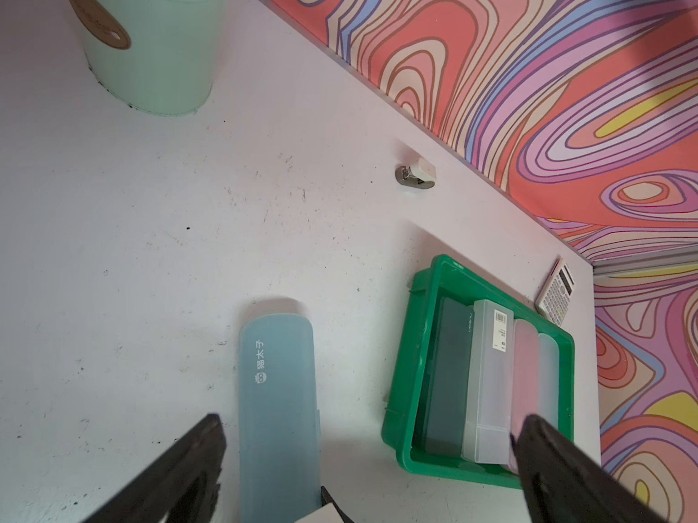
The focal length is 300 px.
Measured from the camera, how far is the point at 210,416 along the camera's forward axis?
9.7 cm

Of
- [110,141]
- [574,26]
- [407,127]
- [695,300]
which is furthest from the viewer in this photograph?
[695,300]

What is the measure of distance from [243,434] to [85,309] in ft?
0.55

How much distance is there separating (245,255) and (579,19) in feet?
1.59

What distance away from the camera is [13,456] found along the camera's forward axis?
0.24 m

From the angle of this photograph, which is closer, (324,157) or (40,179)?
(40,179)

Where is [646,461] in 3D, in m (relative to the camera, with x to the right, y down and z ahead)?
(0.651, 0.411, 0.621)

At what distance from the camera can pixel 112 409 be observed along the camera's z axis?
0.875 ft

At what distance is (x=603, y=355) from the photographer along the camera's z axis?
75.1 cm

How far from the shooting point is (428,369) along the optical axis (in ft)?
1.36

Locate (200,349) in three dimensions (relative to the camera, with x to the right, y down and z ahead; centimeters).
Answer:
(-14.1, 7.9, 30.4)

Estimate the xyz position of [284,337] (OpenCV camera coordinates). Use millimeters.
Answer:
(-66, 74, 322)

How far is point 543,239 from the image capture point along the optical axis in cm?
67.8

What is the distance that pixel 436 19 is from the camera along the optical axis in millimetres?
401

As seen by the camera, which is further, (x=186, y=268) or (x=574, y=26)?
(x=574, y=26)

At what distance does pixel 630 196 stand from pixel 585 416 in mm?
453

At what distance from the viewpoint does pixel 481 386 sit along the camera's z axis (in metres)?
0.43

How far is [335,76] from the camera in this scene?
1.463 ft

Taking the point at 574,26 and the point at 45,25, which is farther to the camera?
the point at 574,26

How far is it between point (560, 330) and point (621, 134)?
0.33 meters

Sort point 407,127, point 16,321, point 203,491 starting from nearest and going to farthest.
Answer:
point 203,491 < point 16,321 < point 407,127

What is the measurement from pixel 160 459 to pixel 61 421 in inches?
10.08

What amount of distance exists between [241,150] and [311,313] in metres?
0.19
